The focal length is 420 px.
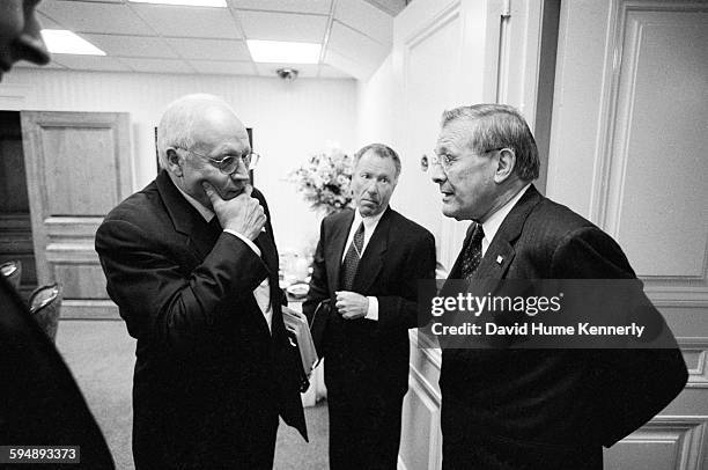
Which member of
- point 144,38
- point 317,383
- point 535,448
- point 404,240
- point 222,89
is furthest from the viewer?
point 222,89

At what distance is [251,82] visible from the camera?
15.7ft

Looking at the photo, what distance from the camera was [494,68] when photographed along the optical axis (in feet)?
4.23

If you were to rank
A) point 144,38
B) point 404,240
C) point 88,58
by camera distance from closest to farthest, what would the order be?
point 404,240 → point 144,38 → point 88,58

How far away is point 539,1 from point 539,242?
77cm

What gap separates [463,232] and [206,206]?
2.78 ft

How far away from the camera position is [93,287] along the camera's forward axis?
177 inches

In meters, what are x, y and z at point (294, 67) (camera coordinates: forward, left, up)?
(4.35, 0.62, 1.74)

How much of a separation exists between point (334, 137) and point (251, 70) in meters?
1.17

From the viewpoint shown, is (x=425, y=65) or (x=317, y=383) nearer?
(x=425, y=65)

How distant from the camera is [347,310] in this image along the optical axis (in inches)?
61.7

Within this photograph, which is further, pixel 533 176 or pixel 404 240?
pixel 404 240

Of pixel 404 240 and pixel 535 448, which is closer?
pixel 535 448

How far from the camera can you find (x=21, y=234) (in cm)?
497

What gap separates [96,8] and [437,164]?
9.29 feet

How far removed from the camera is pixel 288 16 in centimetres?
291

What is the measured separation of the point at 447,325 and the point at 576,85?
0.82m

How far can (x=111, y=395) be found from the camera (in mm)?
2938

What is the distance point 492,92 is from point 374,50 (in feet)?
7.45

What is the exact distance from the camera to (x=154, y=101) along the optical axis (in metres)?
4.69

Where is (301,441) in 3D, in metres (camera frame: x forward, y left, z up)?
(2.47, 0.31, -1.22)

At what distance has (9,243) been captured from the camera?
4910 mm

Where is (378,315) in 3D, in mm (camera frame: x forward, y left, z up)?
(1573, -93, -302)
